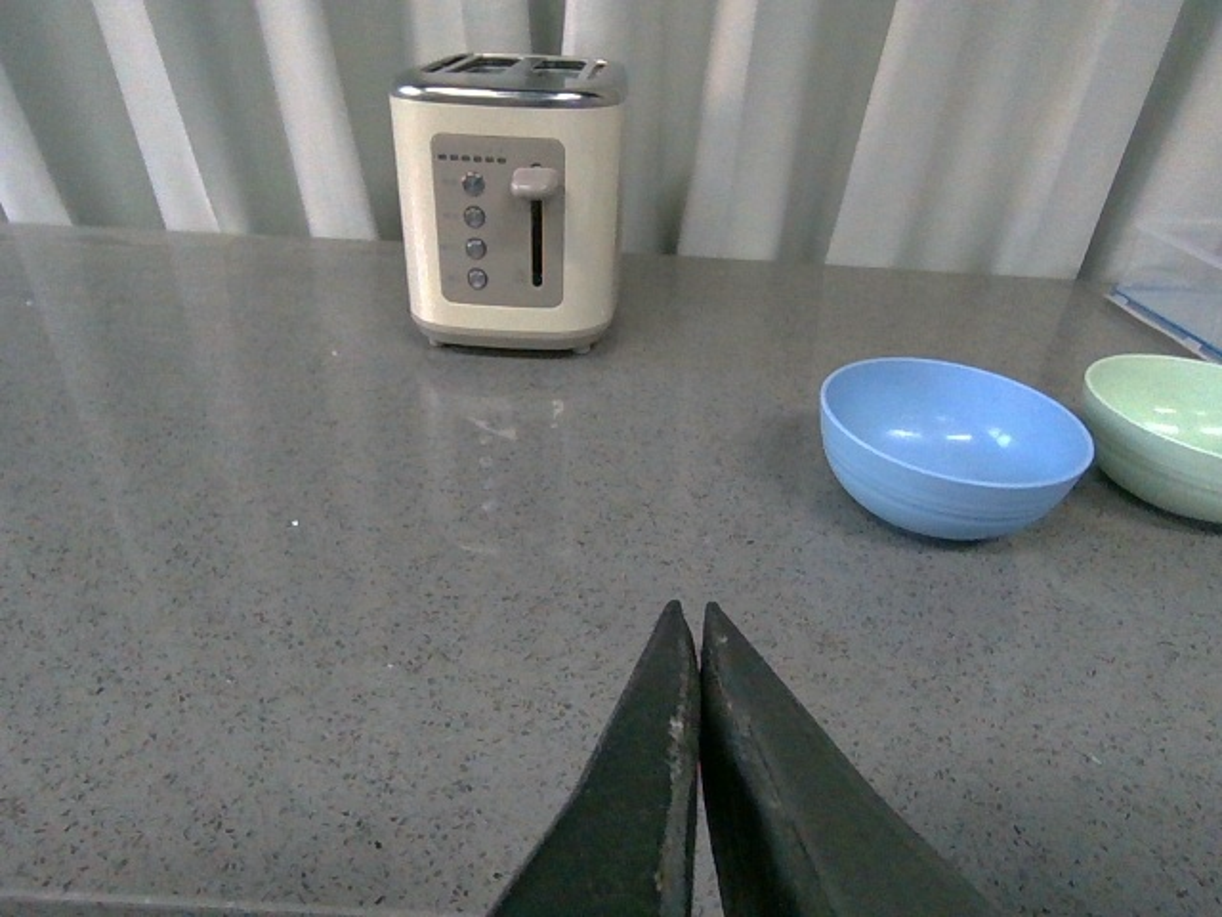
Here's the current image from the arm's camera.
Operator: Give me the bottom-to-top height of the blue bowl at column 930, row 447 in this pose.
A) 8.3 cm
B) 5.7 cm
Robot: B) 5.7 cm
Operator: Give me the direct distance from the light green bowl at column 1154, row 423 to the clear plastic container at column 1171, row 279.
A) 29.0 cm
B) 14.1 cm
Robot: A) 29.0 cm
